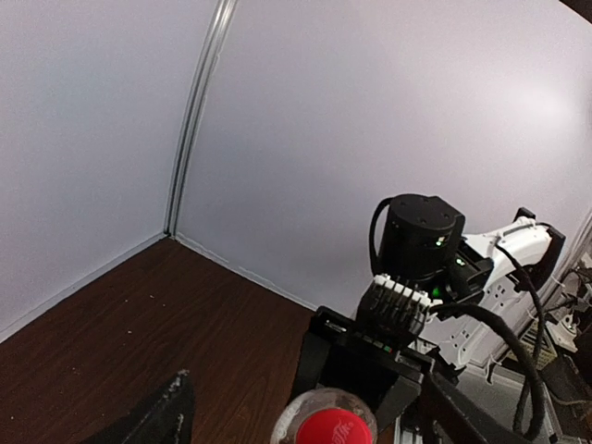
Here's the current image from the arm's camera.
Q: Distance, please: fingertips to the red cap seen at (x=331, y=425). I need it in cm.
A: 3.0
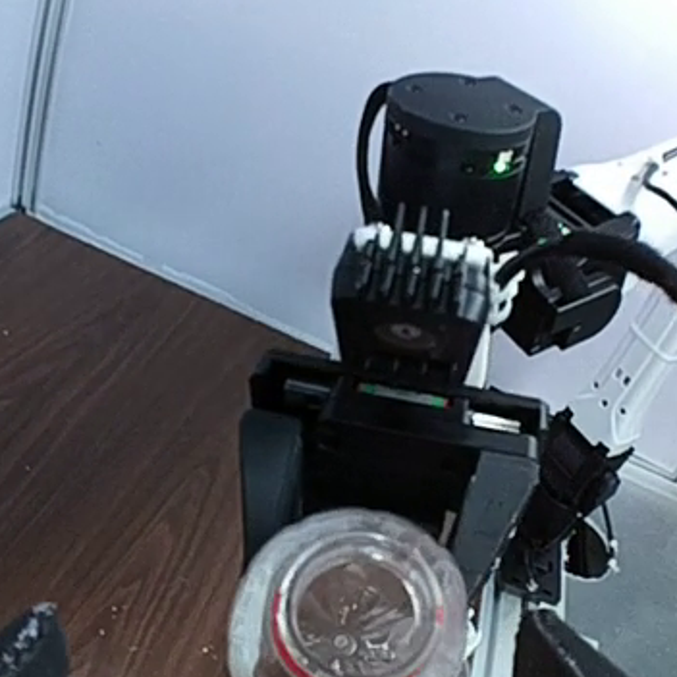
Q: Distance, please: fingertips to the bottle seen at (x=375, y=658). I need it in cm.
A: 3.4
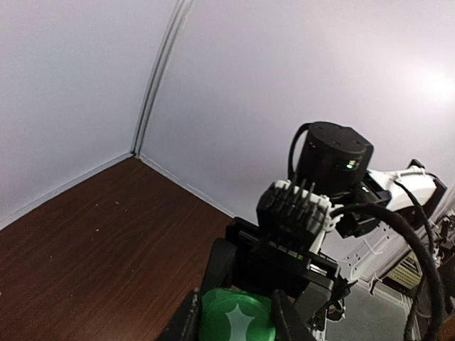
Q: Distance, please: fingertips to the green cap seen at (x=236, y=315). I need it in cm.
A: 1.5
